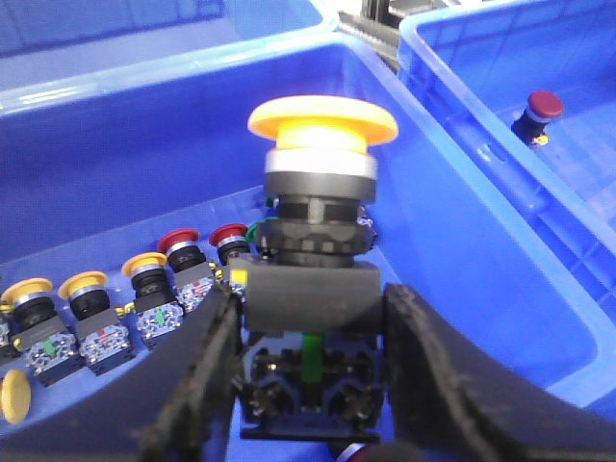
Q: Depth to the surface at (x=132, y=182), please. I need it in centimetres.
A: Roughly 42.2 cm
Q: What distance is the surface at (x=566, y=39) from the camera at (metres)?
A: Roughly 0.551 m
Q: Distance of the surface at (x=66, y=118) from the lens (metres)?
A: Roughly 0.346 m
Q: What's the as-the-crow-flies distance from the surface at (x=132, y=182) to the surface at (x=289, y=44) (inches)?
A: Roughly 7.2 in
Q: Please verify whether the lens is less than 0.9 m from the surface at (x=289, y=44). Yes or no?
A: Yes
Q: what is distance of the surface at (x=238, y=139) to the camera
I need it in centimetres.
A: Roughly 43.9 cm
